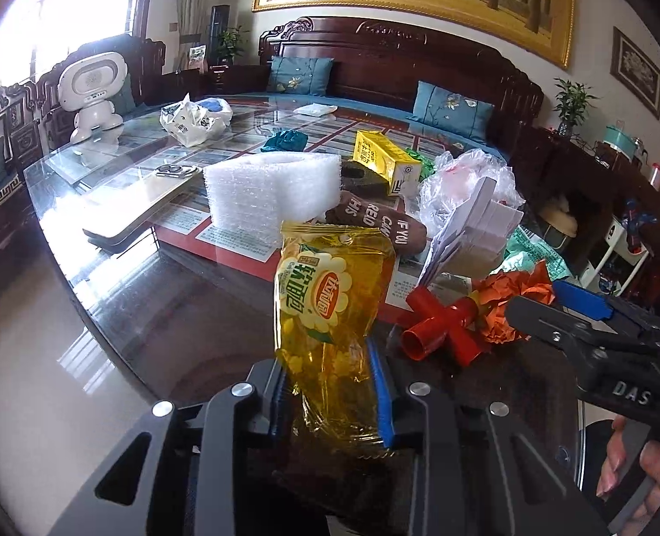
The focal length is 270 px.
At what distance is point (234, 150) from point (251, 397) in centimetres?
40.6

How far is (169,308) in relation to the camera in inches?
6.13

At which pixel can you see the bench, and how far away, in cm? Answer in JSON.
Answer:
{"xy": [388, 51], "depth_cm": 134.3}

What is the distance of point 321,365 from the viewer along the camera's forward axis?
0.333ft

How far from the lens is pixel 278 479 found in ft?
0.31

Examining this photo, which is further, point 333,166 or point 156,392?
point 333,166

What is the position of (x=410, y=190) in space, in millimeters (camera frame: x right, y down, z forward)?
(98, -94, 307)

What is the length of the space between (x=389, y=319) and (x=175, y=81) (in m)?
1.93

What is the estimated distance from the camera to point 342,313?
0.11m

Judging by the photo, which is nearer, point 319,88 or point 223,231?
point 223,231

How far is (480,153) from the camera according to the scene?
0.23 m

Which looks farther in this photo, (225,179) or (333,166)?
(333,166)

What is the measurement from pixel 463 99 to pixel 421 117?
311 millimetres

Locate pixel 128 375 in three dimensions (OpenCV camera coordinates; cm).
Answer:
(-11.8, 6.2, 11.5)

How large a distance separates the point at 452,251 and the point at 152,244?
0.24 meters

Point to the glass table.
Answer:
[124,295]

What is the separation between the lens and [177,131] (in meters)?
0.36

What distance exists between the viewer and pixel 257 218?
0.18m

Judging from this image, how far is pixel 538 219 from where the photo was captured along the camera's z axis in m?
1.19
